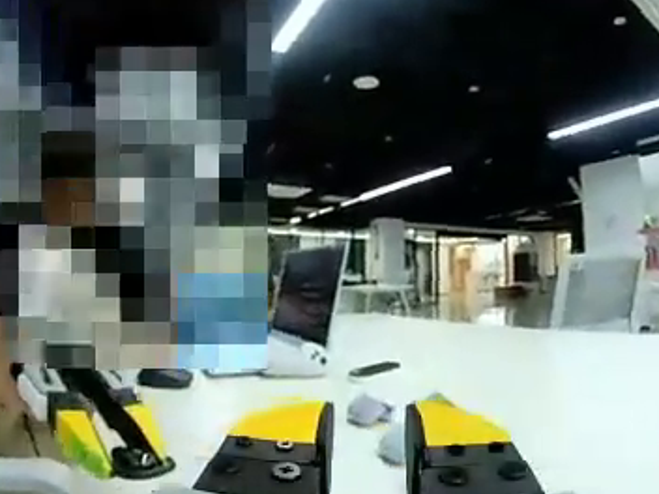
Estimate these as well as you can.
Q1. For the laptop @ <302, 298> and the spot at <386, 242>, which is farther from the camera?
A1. spot at <386, 242>

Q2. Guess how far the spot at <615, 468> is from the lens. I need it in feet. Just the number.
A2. 0.8

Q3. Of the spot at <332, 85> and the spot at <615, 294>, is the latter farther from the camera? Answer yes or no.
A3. No.

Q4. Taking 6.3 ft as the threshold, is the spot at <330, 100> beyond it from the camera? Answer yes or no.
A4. Yes.

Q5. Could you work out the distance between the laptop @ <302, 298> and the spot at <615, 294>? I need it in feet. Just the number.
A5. 4.2

